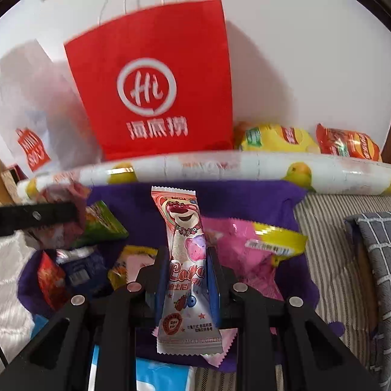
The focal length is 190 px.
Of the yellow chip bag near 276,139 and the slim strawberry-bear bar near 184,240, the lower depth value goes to the slim strawberry-bear bar.
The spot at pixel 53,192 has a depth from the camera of 122mm.
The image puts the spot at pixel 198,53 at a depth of 173mm.
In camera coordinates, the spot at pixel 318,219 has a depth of 222mm.
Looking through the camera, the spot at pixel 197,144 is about 267mm away.
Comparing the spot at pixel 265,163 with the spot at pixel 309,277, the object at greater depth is the spot at pixel 265,163.
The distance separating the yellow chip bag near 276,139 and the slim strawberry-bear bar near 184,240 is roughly 254mm.
